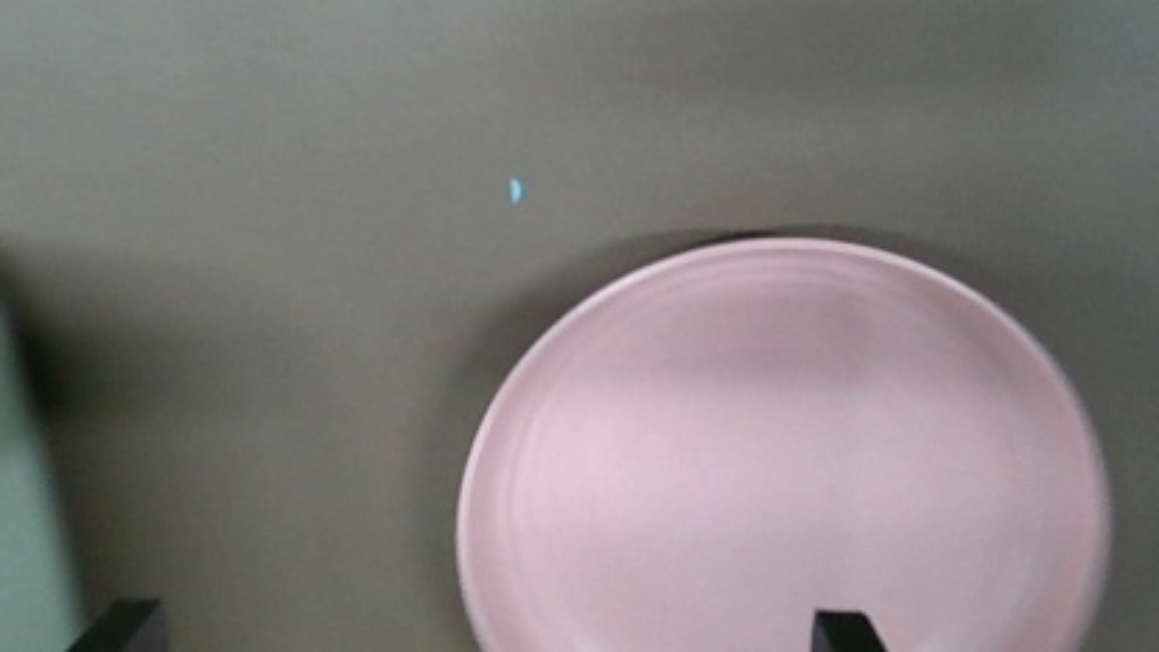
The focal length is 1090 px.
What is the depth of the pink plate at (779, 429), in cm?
35.0
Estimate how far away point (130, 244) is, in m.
0.344
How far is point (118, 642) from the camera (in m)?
0.135
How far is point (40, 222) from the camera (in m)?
0.343
